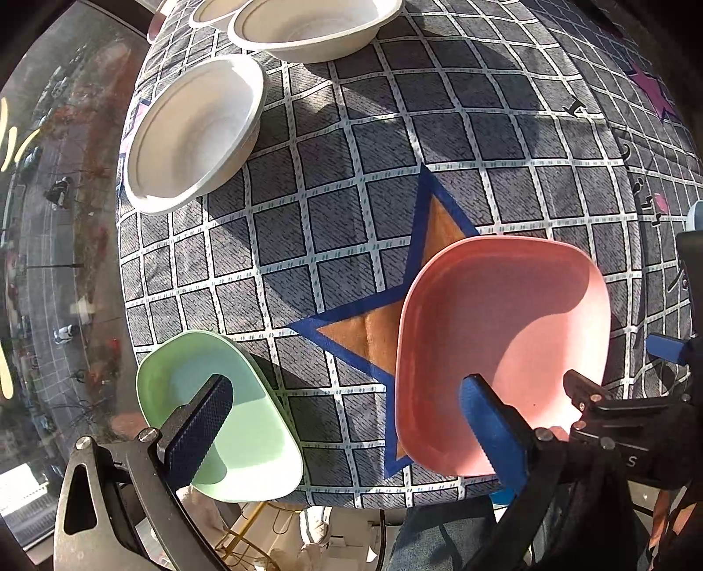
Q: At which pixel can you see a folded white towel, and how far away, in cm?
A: Folded white towel not found
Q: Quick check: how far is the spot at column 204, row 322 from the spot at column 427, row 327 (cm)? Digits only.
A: 17.8
